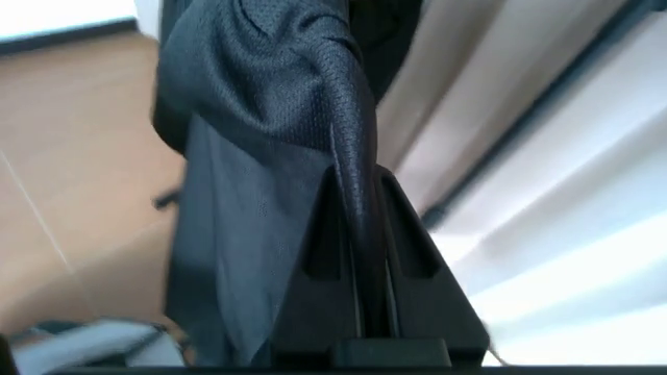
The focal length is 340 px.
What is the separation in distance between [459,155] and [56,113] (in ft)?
4.75

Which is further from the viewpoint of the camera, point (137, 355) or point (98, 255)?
point (98, 255)

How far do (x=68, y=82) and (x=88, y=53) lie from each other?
204mm

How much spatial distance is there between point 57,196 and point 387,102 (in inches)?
43.49

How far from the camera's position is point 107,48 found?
5.032ft

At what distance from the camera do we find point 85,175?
116.7cm

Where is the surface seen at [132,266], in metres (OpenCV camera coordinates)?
(-0.626, 0.243, 1.055)

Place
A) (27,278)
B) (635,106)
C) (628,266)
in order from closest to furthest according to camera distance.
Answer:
(635,106), (628,266), (27,278)

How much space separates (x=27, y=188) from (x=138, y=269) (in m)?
0.46

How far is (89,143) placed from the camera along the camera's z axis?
1.24 meters

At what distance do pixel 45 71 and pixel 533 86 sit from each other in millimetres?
1731

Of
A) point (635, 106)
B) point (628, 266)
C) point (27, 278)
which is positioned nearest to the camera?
point (635, 106)

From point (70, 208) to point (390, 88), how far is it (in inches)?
42.66

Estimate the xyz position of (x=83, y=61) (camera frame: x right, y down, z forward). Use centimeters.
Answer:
(-107.4, -55.5, 144.2)

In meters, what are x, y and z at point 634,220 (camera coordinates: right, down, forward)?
(0.554, 0.056, 0.604)

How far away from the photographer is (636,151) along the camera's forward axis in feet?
1.76

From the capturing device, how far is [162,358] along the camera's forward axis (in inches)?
29.91

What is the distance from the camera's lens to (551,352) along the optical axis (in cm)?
103.3

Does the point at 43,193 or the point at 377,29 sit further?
the point at 43,193

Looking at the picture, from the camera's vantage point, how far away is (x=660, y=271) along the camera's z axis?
2.141ft

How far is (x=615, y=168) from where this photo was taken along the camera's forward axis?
0.57 meters

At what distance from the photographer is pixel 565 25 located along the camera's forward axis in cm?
48.6

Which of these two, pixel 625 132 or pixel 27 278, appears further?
pixel 27 278
